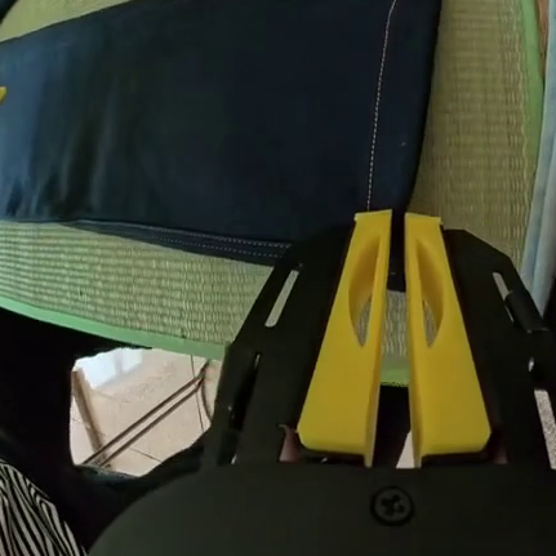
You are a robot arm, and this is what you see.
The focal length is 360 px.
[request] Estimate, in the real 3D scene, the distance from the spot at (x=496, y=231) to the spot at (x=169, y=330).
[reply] 213 millimetres
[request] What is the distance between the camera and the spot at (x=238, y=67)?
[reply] 191 millimetres
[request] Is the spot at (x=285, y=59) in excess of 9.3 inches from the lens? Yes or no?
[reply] no
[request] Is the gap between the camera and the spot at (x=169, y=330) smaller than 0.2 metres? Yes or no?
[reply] no
